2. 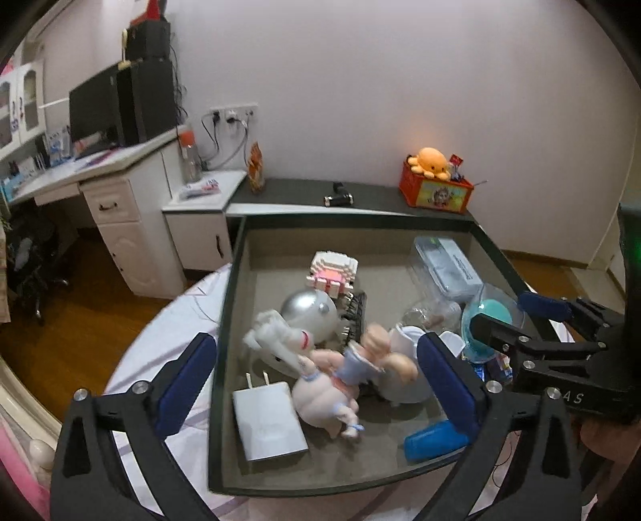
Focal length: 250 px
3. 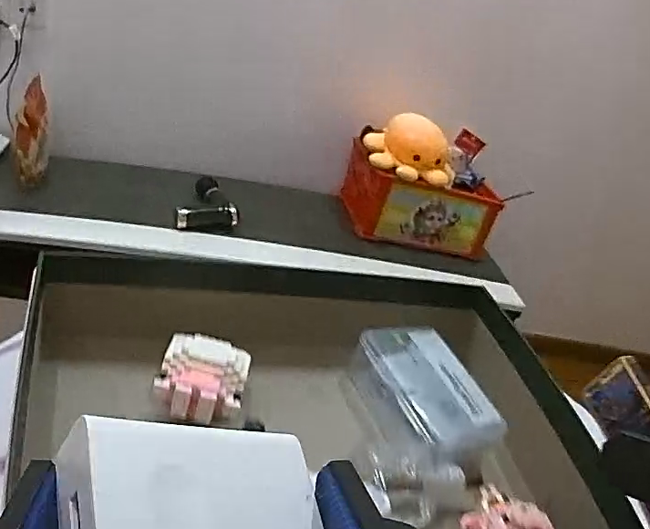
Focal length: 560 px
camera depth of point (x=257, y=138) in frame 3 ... 127.3 cm
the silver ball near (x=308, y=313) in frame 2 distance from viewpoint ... 16.5 cm
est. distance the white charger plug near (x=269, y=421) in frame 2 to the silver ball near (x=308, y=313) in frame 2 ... 7.7 cm
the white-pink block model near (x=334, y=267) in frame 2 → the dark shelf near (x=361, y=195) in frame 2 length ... 94.1 cm
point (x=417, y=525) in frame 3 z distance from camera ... 24.6 cm
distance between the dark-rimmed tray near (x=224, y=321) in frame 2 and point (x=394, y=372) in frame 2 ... 11.1 cm
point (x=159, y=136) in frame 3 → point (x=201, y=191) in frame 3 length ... 19.2 cm
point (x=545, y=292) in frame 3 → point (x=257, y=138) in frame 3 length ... 105.1 cm
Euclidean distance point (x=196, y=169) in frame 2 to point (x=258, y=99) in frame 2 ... 44.7 cm
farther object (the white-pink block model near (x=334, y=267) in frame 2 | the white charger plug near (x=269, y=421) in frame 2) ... the white-pink block model
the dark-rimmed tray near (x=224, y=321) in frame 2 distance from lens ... 15.1 cm
